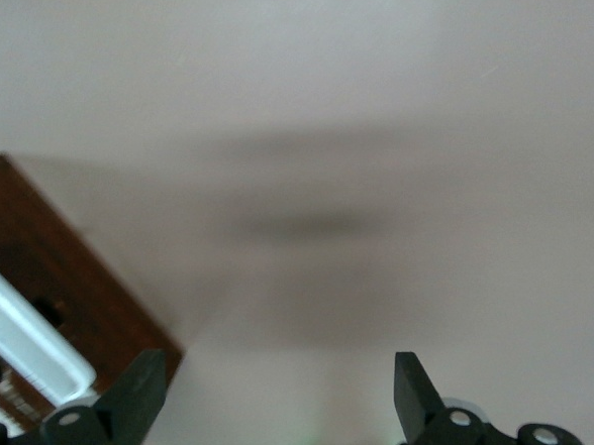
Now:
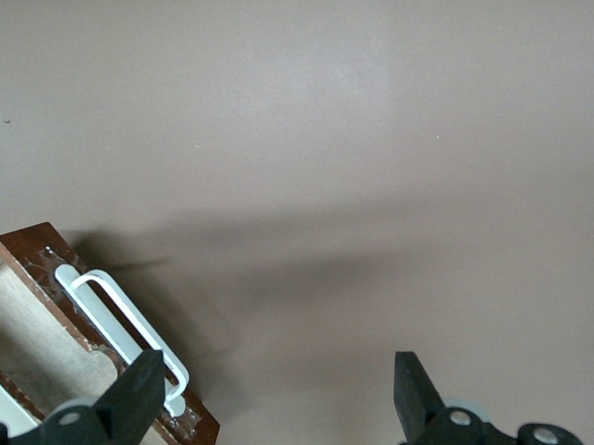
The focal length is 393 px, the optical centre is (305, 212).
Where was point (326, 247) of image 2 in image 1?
[333, 197]
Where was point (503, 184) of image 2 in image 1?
[559, 138]
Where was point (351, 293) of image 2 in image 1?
[356, 250]
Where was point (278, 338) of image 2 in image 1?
[269, 291]
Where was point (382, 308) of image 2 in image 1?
[390, 269]
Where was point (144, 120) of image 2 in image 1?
[113, 18]
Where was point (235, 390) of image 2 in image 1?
[220, 339]
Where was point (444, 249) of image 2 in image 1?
[472, 210]
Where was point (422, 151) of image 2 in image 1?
[465, 88]
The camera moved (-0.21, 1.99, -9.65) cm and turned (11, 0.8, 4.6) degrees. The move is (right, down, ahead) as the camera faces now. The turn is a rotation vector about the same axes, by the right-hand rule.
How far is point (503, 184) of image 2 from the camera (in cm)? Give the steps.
Same point in image 1: (559, 138)
Lens distortion: small
With the camera's turn undone = (559, 138) rotated by (-11, -0.8, -4.6) degrees = (542, 195)
Disparity in x = 542 - 503 = 39 px
Pixels from centre = 542 - 305 = 237 px
Depth = (focal length × move right - pixels from centre × move ahead) / disparity = (393 × (-0.21) - 237 × (-9.65)) / 39 = (-82.53 - (-2287.05)) / 39 = 2204.52 / 39 = 56.5 cm
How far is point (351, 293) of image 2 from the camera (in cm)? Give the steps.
Same point in image 1: (356, 250)
Lens distortion: small
With the camera's turn undone = (356, 250) rotated by (-11, -0.8, -4.6) degrees = (358, 324)
Disparity in y = 324 - 293 = 31 px
Pixels from centre = 324 - 212 = 112 px
Depth = (focal length × move down - pixels from centre × move ahead) / disparity = (393 × 1.99 - 112 × (-9.65)) / 31 = (782.07 - (-1080.8)) / 31 = 1862.87 / 31 = 60.1 cm
